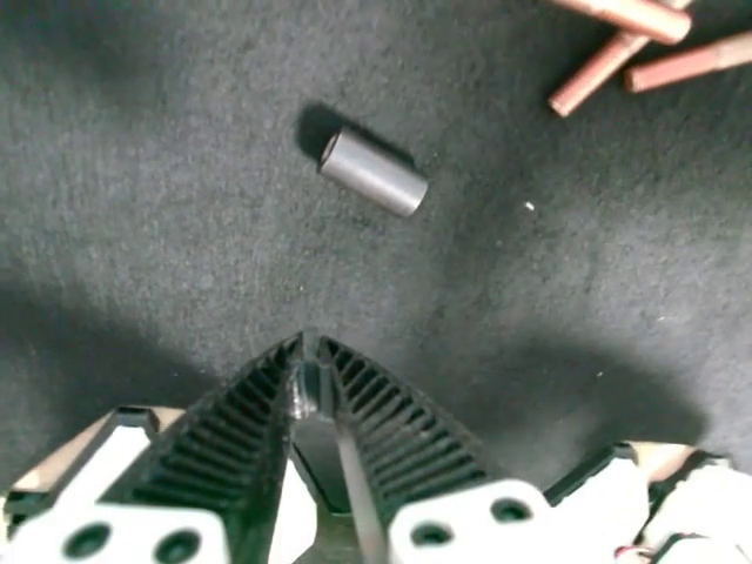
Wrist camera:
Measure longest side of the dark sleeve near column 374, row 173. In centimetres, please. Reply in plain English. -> Tip to tip, the dark sleeve near column 374, row 173 measures about 3.6 cm.
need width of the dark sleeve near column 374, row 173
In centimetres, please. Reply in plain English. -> To grasp the dark sleeve near column 374, row 173, the gripper must open about 1.9 cm.
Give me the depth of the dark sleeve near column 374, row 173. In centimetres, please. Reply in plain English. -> The camera is separated from the dark sleeve near column 374, row 173 by 17.5 cm.
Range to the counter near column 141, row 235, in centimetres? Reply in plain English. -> The depth of the counter near column 141, row 235 is 19.0 cm.
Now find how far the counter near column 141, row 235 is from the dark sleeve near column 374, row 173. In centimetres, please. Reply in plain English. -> Measured point to point, the dark sleeve near column 374, row 173 and the counter near column 141, row 235 are 8.6 cm apart.
